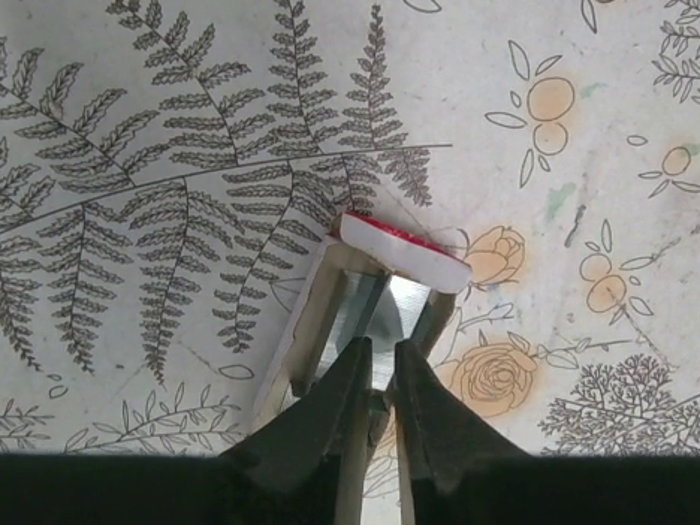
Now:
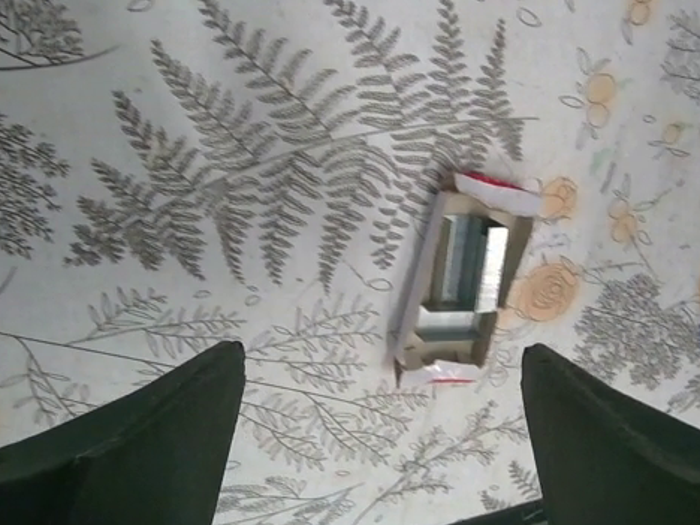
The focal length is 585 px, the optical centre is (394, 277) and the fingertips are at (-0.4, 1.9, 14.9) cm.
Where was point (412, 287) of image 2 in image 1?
[281, 373]
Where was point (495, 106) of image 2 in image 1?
[381, 131]
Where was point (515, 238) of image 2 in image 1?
[432, 316]
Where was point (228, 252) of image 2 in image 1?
[11, 332]
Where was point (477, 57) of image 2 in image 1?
[344, 62]
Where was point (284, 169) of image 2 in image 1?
[72, 226]
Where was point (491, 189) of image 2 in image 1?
[391, 241]
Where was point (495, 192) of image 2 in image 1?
[397, 247]
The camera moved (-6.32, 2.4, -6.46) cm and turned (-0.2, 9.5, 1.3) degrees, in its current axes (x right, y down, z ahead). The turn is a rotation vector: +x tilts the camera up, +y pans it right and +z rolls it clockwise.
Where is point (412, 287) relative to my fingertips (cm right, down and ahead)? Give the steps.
In image 1: (281, 373)
Lens distortion: small
With the camera's turn undone = (281, 373) rotated by (0.2, -9.5, -1.3) degrees = (179, 379)
Disparity in x = 179 - 412 = -233 px
Pixels from centre = 179 - 394 = -215 px
Depth = (focal length * move right - pixels from centre * move ahead) / disparity = (585 * (-6.32) - (-215) * (-6.46)) / (-233) = (-3697.2 - 1388.9) / (-233) = -5086.1 / (-233) = 21.8 cm
Right of the camera = (x - centre x) * depth / focal length = (412 - 394) * 21.8 / 585 = 0.7 cm
Down from the camera = (y - centre y) * depth / focal length = (287 - 277) * 21.8 / 585 = 0.4 cm
Offset = (right, down, depth) - fingertips = (0.7, 0.4, 21.8) - (-0.4, 1.9, 14.9) = (1.1, -1.5, 6.9) cm
Would the fingertips close on that exact spot? no
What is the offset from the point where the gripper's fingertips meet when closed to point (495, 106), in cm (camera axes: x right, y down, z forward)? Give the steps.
In image 1: (381, 131)
Lens distortion: small
With the camera's turn undone = (381, 131) rotated by (0.2, -9.5, -1.3) degrees = (279, 128)
Disparity in x = 279 - 495 = -216 px
Pixels from centre = 279 - 394 = -115 px
Depth = (focal length * move right - pixels from centre * move ahead) / disparity = (585 * (-6.32) - (-115) * (-6.46)) / (-216) = (-3697.2 - 742.9) / (-216) = -4440.1 / (-216) = 20.6 cm
Right of the camera = (x - centre x) * depth / focal length = (495 - 394) * 20.6 / 585 = 3.6 cm
Down from the camera = (y - centre y) * depth / focal length = (106 - 277) * 20.6 / 585 = -6.0 cm
Offset = (right, down, depth) - fingertips = (3.6, -6.0, 20.6) - (-0.4, 1.9, 14.9) = (4.0, -7.9, 5.7) cm
Would the fingertips close on that exact spot? no
